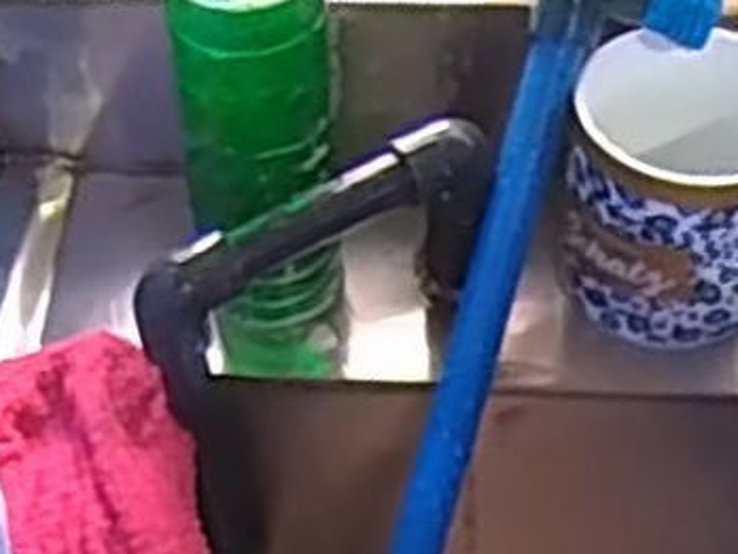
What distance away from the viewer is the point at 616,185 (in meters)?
0.579

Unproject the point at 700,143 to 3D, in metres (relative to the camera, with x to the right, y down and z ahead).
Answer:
(0.135, -0.055, 0.630)

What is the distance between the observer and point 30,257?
0.677m

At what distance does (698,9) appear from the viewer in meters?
0.584

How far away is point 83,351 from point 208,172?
84 millimetres

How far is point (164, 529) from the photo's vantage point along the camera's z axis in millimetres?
552

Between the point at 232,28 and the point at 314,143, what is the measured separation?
65 millimetres

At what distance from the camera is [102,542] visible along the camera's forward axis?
0.547 m

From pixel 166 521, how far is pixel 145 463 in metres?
0.029

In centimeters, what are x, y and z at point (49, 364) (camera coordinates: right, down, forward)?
(-12.6, 3.4, 60.7)

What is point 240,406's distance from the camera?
67.8 cm

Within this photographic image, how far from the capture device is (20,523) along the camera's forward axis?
55.2cm

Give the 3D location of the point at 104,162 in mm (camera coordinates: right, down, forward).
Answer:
(-121, -53, 706)

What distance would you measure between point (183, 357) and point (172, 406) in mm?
37

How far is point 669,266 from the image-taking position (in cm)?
59.5

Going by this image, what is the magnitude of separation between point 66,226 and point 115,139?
0.047 m

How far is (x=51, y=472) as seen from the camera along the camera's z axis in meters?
0.571

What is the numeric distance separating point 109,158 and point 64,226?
0.040m
